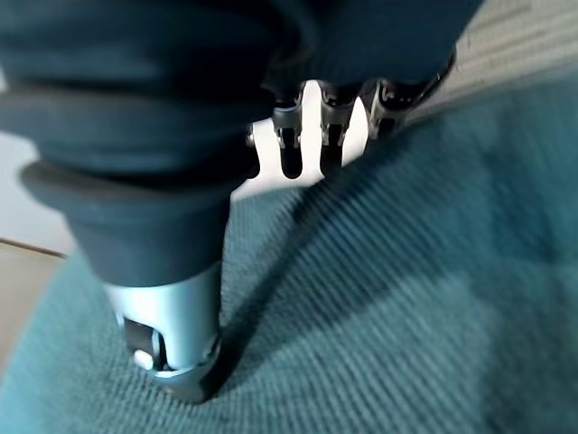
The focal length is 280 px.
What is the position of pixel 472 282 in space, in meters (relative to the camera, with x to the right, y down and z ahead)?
(0.048, 0.013, 0.071)

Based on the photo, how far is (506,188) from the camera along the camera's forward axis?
0.08 m

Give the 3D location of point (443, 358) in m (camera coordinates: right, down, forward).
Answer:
(0.043, 0.032, 0.073)

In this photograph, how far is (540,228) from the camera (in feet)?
0.23

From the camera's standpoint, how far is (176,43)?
4.0 centimetres

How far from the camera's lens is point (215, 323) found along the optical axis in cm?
7.5

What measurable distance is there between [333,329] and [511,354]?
4.2 cm

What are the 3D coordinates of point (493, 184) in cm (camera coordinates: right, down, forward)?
(6.2, -1.3, 8.2)

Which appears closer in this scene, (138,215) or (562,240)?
(138,215)

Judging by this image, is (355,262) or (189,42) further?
(355,262)

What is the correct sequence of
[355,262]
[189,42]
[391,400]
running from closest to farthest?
1. [189,42]
2. [391,400]
3. [355,262]

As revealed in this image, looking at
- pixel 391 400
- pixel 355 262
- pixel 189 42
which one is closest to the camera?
pixel 189 42

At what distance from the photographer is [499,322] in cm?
7.0

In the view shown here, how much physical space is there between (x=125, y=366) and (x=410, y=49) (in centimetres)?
13.9

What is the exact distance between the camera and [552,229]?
0.07 meters

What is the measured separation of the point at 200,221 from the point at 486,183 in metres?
0.08

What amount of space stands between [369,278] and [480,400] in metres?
0.04

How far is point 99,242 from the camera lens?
0.05 meters

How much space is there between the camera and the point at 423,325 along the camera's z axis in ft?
0.24

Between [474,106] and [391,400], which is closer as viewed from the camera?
[391,400]

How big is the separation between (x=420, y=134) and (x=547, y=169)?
3.8 cm

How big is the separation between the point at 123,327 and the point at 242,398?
4.6 cm

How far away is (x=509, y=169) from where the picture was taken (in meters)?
0.08
